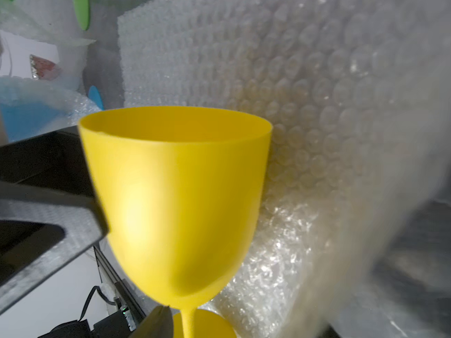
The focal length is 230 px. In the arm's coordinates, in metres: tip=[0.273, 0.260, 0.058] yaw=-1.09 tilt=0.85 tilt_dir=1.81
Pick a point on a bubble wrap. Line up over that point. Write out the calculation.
Bubble wrap: at (375, 67)
Going straight down, the gripper lands at: (303, 264)
Offset right in the picture: about 0.024 m
Offset up in the picture: about 0.090 m
Picture right, in the arm's axes = (cos(yaw), sin(yaw)) = (cos(-1.09), sin(-1.09)) = (0.462, -0.887)
Picture up, in the arm's axes = (-sin(yaw), cos(yaw)) = (0.887, 0.462)
Move = offset right * picture right + offset up * picture up = 0.024 * (0.462, -0.887) + 0.090 * (0.887, 0.462) = (0.091, 0.020) m
Goal = tip + move = (0.273, 0.260) + (0.091, 0.020) = (0.364, 0.280) m
Length of the move = sqrt(0.091^2 + 0.020^2) = 0.093 m
Lined up before the move (within 0.02 m)? 0.093 >= 0.02, so no
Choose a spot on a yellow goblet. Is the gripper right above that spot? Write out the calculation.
Yellow goblet: at (163, 235)
Going straight down, the gripper lands at: (303, 264)
Offset right in the picture: about -0.021 m
Offset up in the picture: about 0.033 m
Picture right, in the arm's axes = (cos(yaw), sin(yaw)) = (cos(-1.09), sin(-1.09)) = (0.462, -0.887)
Picture up, in the arm's axes = (-sin(yaw), cos(yaw)) = (0.887, 0.462)
Move = offset right * picture right + offset up * picture up = -0.021 * (0.462, -0.887) + 0.033 * (0.887, 0.462) = (0.020, 0.034) m
Goal = tip + move = (0.273, 0.260) + (0.020, 0.034) = (0.293, 0.294) m
Length of the move = sqrt(0.020^2 + 0.034^2) = 0.039 m
Lined up (within 0.02 m)? 0.039 >= 0.02, so no
